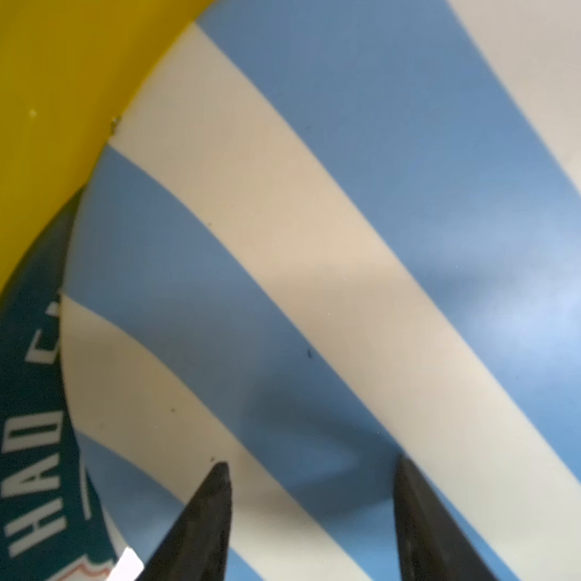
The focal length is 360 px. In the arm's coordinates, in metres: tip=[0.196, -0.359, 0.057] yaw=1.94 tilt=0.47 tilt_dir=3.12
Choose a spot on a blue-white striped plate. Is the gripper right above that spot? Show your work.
Blue-white striped plate: at (458, 219)
Going straight down, the gripper lands at: (308, 468)
Gap right in the picture ~ 0.027 m
Gap up in the picture ~ 0.060 m
Picture right, in the arm's axes = (cos(yaw), sin(yaw)) = (cos(1.94), sin(1.94)) = (-0.361, 0.933)
Picture up, in the arm's axes = (-sin(yaw), cos(yaw)) = (-0.933, -0.361)
Move = gap right * picture right + gap up * picture up = 0.027 * (-0.361, 0.933) + 0.060 * (-0.933, -0.361) = (-0.066, 0.004) m
New position = tip + move = (0.196, -0.359) + (-0.066, 0.004) = (0.130, -0.355) m
Length of the move = sqrt((-0.066)**2 + 0.004**2) = 0.066 m
Lined up (within 0.02 m)? 0.066 >= 0.02, so no
